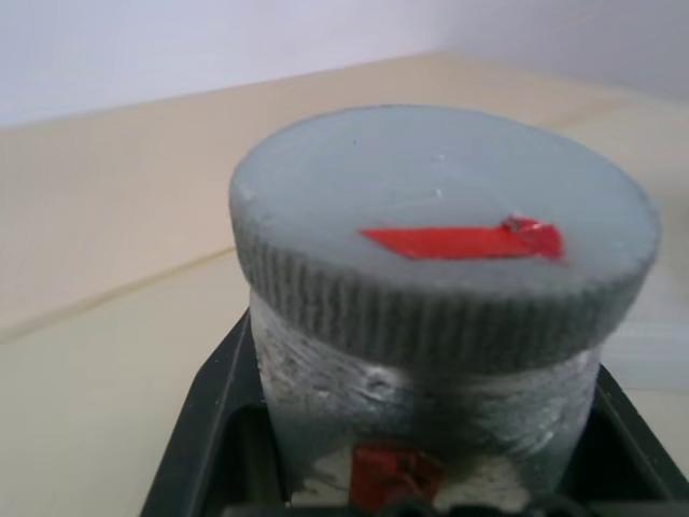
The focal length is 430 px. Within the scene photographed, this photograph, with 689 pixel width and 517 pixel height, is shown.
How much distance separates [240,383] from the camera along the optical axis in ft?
0.21

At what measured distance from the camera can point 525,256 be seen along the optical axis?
0.191 ft

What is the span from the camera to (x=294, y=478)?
6.3 centimetres

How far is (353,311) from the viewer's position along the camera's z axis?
0.06m

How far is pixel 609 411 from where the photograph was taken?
0.06 meters

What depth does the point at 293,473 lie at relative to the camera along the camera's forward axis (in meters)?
0.06

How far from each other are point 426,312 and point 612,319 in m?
0.03

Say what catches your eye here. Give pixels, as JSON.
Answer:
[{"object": "ribbed grey lid", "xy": [441, 231]}]

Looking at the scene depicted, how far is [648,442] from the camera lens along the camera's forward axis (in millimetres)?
61

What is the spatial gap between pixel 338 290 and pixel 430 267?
0.041ft

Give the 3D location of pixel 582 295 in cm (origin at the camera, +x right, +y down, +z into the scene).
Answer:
(3.2, 0.5, 5.7)

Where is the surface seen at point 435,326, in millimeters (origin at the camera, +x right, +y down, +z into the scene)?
(12, 9, 56)

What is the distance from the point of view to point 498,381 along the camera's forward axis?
2.39 inches
